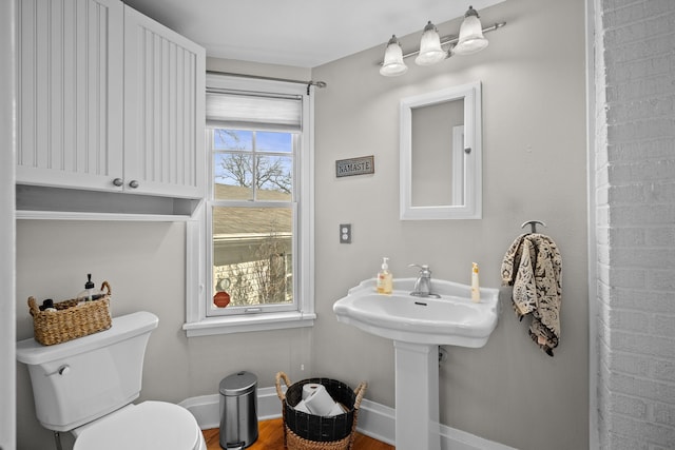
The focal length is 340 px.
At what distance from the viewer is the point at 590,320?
57.5 inches

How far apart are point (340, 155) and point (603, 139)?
4.51 ft

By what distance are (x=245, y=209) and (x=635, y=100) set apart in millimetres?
2005

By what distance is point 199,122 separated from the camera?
1.87 meters

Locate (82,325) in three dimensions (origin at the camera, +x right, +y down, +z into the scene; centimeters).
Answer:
(-108, 43, 144)

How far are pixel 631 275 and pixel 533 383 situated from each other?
74 cm

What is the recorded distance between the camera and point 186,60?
71.2 inches

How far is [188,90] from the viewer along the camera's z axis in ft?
5.96

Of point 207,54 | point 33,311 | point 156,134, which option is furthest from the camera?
point 207,54

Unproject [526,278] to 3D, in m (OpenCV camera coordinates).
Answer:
(0.81, 0.23, 1.45)

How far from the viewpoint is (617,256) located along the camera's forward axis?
45.7 inches

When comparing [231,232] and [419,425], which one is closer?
[419,425]

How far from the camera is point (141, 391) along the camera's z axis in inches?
74.9

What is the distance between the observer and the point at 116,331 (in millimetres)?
1547

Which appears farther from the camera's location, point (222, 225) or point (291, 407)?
point (222, 225)

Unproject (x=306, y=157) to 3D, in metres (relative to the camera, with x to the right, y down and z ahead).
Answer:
(-0.21, -0.46, 2.30)

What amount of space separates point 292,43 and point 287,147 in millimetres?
635

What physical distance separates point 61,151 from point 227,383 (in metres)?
1.44

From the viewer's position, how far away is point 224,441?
6.30 ft

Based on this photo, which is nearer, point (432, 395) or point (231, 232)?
point (432, 395)

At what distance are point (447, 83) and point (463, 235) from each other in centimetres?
82

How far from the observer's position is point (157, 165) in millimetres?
1680

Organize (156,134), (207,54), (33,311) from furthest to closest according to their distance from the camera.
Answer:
(207,54) → (156,134) → (33,311)
